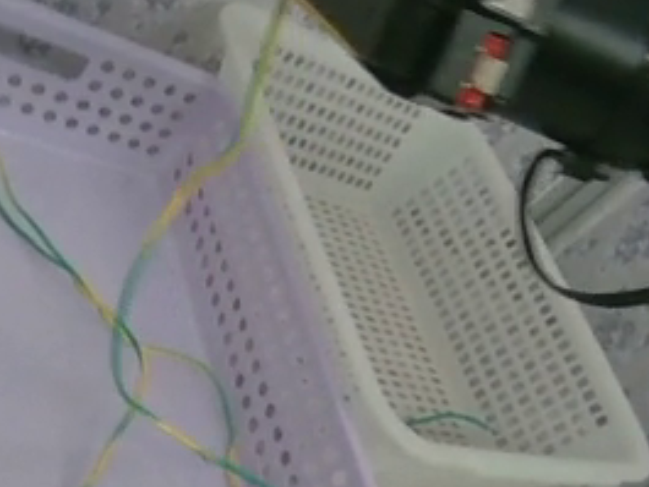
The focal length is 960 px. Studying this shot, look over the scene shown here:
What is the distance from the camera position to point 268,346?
1.738 feet

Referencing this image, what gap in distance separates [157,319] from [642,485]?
1.715ft

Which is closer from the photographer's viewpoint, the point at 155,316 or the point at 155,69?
the point at 155,316

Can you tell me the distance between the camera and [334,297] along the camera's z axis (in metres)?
0.502

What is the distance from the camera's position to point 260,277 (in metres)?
0.547

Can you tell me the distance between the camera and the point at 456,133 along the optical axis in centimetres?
78.8

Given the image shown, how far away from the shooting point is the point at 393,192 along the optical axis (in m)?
0.810

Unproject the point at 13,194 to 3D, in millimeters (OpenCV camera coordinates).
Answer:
(-179, -28, 552)

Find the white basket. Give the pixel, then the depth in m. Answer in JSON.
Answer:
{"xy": [505, 365], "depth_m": 0.702}

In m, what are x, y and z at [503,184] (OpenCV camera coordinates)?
(0.137, -0.043, 0.763)

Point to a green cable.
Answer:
[446,417]

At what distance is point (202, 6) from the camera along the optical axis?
2.176ft

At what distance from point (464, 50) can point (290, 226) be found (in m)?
0.276

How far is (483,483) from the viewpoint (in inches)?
22.84

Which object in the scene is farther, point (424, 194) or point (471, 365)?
point (424, 194)

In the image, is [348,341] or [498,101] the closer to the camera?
[498,101]

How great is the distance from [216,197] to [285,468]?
0.185m

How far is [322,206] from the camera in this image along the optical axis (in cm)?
76.9
